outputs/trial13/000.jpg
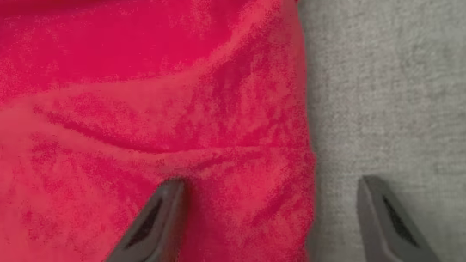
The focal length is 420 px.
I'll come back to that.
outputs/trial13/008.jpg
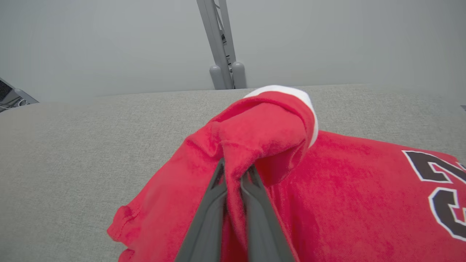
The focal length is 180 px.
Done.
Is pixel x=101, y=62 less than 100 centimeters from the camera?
yes
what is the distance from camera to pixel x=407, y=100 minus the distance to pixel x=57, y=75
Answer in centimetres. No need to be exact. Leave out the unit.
-41
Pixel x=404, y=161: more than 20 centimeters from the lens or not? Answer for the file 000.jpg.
no
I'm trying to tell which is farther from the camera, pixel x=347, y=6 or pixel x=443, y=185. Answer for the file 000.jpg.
pixel x=347, y=6
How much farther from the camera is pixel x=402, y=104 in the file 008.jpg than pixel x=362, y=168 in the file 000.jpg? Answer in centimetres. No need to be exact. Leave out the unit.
12
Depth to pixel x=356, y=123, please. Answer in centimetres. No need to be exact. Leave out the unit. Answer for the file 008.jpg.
23
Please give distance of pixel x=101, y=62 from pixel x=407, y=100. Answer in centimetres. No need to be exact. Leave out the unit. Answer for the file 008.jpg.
80
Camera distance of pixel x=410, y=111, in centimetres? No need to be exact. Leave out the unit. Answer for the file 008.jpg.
22
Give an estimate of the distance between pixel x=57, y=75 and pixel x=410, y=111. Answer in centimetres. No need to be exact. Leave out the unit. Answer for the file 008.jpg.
100
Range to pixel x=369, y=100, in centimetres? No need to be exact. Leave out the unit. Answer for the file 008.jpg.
24
